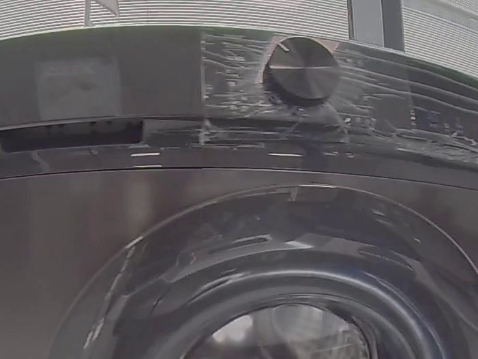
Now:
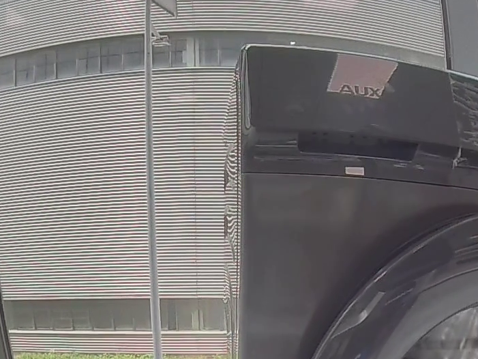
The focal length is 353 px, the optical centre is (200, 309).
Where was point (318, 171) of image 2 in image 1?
[30, 167]
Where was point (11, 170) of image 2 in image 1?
out of view
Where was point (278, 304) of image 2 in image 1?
[11, 316]
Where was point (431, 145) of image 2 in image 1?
[169, 114]
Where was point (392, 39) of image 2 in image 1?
[286, 24]
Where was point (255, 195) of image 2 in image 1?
out of view
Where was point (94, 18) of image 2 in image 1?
out of view
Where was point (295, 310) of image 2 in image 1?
[30, 324]
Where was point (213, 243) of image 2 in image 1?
hidden
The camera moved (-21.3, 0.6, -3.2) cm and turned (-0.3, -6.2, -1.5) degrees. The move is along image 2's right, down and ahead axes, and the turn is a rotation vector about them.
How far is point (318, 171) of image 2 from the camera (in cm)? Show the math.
Match in image 1: (30, 167)
Lens distortion: too large to triangulate
Depth by eye ≈ 30.2 cm
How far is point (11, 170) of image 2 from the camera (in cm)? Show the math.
Match in image 1: out of view, so can't triangulate
Depth by eye ≈ 93.9 cm
